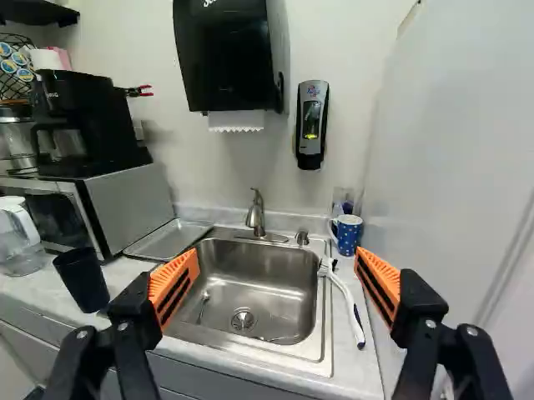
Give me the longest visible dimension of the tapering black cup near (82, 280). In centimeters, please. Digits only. 18.9
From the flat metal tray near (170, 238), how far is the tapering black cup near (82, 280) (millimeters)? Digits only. 397
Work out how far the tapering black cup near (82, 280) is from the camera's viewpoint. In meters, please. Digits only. 0.516
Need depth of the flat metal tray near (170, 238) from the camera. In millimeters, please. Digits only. 908
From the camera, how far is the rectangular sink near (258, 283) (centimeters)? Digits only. 89.9
